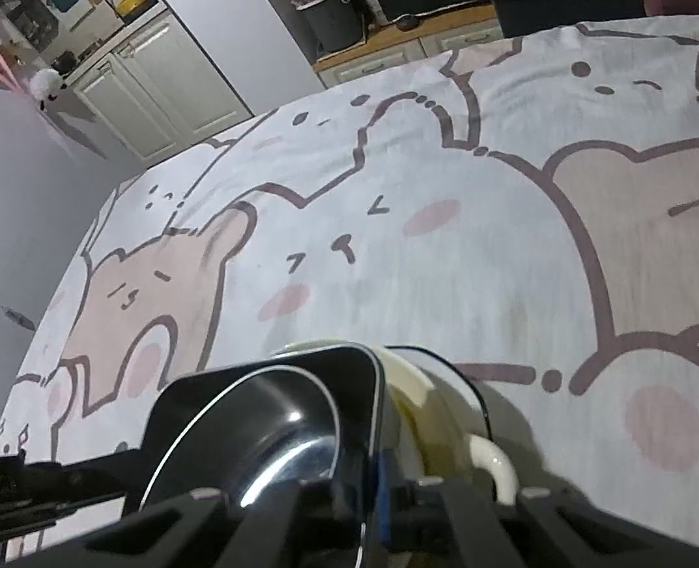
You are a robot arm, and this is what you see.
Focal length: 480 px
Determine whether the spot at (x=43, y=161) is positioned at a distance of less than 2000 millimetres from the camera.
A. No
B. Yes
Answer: B. Yes
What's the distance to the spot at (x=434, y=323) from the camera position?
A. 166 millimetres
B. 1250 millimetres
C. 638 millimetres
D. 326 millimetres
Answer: D. 326 millimetres
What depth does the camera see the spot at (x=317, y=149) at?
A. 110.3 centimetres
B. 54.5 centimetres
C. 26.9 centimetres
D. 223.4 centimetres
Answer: B. 54.5 centimetres
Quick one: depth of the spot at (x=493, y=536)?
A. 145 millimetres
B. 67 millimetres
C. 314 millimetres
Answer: B. 67 millimetres
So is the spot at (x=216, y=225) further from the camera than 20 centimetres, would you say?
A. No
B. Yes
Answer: B. Yes
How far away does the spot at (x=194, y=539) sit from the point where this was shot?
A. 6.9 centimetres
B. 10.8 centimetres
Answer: A. 6.9 centimetres
